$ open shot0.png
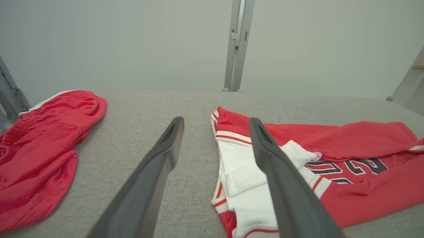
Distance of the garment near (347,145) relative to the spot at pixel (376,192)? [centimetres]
7.9 centimetres
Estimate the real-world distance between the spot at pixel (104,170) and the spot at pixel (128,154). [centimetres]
3.6 centimetres
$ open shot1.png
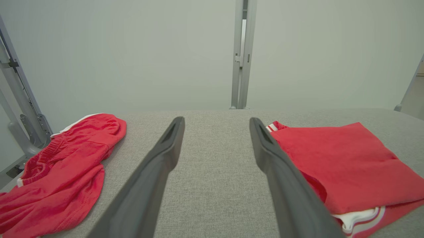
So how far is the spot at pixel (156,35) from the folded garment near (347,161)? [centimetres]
74.9 centimetres
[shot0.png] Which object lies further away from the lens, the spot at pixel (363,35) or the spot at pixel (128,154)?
the spot at pixel (363,35)
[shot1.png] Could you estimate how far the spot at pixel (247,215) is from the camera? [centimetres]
21.4 centimetres
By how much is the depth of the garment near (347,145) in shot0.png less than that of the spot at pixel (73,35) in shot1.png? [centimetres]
39.7 centimetres
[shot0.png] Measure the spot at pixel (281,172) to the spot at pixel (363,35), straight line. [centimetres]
98.6 centimetres
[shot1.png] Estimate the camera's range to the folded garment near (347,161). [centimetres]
24.6 centimetres
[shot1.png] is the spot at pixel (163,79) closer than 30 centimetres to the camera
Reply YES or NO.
NO
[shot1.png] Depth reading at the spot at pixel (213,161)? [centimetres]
29.7 centimetres
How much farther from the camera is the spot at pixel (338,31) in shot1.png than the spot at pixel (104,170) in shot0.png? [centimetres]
47.2 centimetres
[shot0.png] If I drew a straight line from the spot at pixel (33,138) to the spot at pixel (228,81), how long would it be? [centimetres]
68.7 centimetres
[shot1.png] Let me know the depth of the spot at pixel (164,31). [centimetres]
68.2 centimetres
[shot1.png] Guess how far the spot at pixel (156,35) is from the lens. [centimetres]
68.8 centimetres
